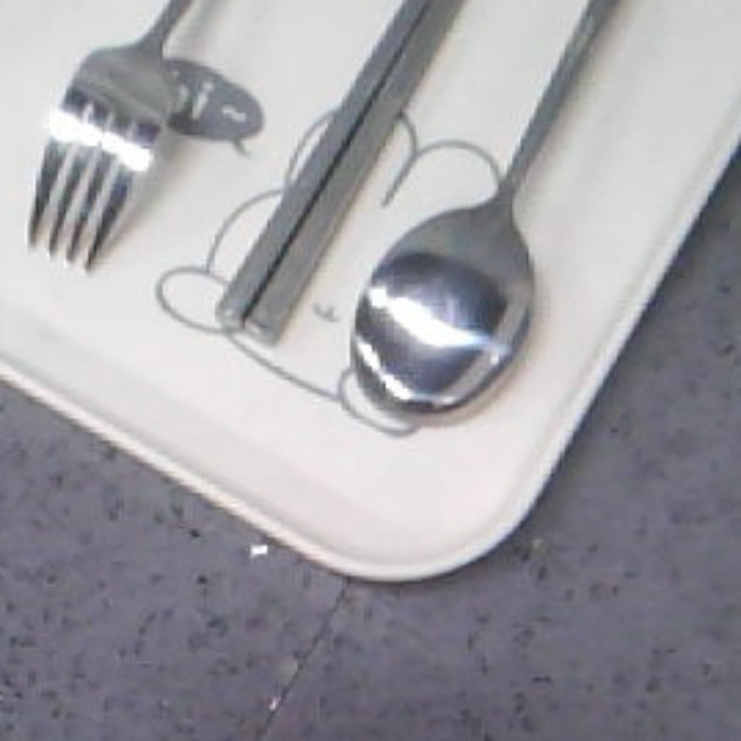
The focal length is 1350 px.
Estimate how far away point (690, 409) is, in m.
0.298
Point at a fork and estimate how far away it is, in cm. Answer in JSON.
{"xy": [122, 97], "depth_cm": 30.6}
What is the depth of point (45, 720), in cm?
28.3
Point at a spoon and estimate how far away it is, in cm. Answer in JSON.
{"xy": [439, 329], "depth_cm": 29.5}
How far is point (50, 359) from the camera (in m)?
0.303
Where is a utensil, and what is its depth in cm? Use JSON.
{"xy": [257, 304], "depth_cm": 30.4}
